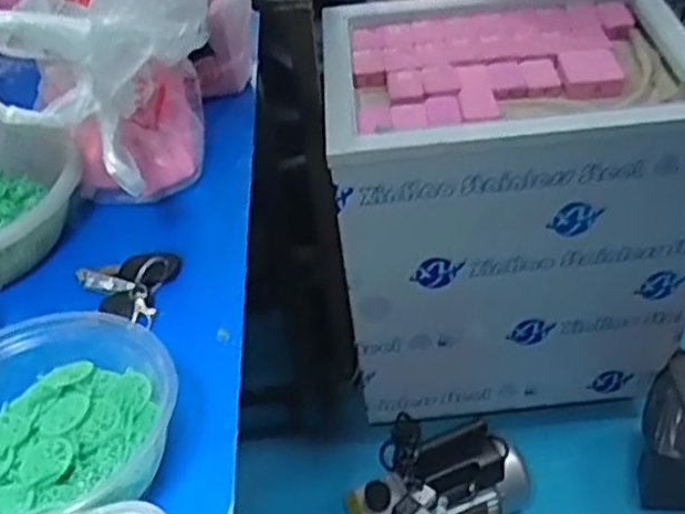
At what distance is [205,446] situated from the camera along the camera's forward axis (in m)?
0.441

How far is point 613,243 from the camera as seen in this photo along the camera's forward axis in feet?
3.447

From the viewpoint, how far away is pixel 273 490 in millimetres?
1301

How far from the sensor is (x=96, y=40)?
1.426 feet

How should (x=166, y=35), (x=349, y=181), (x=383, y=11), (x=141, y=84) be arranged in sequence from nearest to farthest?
(x=166, y=35)
(x=141, y=84)
(x=349, y=181)
(x=383, y=11)

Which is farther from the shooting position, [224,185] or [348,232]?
[348,232]

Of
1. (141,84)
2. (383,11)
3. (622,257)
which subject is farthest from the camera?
(383,11)

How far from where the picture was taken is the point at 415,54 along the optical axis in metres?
1.161

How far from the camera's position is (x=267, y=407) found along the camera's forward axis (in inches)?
52.79

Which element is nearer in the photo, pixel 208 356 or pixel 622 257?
pixel 208 356

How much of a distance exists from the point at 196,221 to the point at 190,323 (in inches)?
4.55

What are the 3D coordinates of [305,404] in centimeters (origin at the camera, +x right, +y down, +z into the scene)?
(-6.2, 25.4, 134.3)

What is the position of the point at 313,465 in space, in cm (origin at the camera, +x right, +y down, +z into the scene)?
(-4.9, 35.6, 131.9)

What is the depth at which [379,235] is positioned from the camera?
103.4 cm

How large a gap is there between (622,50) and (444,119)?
0.957 feet

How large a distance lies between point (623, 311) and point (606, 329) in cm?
3.9

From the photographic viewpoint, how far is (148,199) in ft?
2.060

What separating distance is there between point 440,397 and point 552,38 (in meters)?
0.569

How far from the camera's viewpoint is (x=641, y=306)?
43.82 inches

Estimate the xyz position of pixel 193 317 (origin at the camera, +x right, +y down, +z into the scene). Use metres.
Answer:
(-0.098, 0.041, 0.522)

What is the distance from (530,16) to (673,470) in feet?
2.324

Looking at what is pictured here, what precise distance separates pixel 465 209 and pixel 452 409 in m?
0.413

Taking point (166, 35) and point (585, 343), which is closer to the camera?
point (166, 35)
